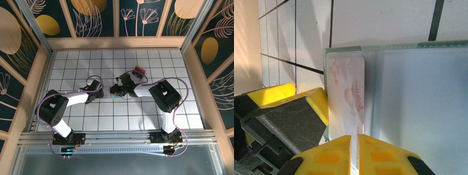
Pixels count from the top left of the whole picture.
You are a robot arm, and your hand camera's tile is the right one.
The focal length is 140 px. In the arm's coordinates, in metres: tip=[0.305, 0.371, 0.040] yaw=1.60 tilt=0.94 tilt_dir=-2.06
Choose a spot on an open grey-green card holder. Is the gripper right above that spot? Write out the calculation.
Open grey-green card holder: pixel (417, 110)
Going straight down, the gripper lands at: (380, 132)
Offset right in the picture ≈ 0.029 m
Offset up in the picture ≈ 0.021 m
Picture right, in the arm's axes = (cos(yaw), sin(yaw)) = (cos(1.60), sin(1.60)) = (-0.029, 1.000)
Picture up, in the arm's axes = (-sin(yaw), cos(yaw)) = (-1.000, -0.029)
Move = offset right · picture right + offset up · picture up = 0.029 · (-0.029, 1.000) + 0.021 · (-1.000, -0.029) = (-0.022, 0.028) m
New position = tip + move = (0.305, 0.371) + (-0.022, 0.028) = (0.283, 0.399) m
Distance to move = √((-0.022)² + 0.028²) = 0.036 m
Lined up (within 0.02 m)? 0.036 ≥ 0.02, so no
